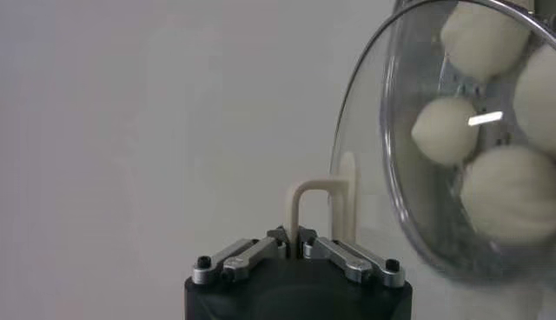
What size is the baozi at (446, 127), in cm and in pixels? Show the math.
True size ≈ 6.4 cm
Edge pixels: (425, 106), (469, 150)
Size in the image = sqrt((469 - 425)^2 + (150 - 106)^2) = 62 px
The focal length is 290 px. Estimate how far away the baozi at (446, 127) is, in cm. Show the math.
Depth = focal length * true size / size in the image = 290 * 6.4 / 62 = 29.9 cm
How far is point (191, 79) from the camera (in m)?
0.57
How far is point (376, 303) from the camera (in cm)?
12.6
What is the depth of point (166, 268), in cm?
54.4
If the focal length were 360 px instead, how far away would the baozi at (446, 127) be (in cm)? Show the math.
Depth = focal length * true size / size in the image = 360 * 6.4 / 62 = 37.2 cm
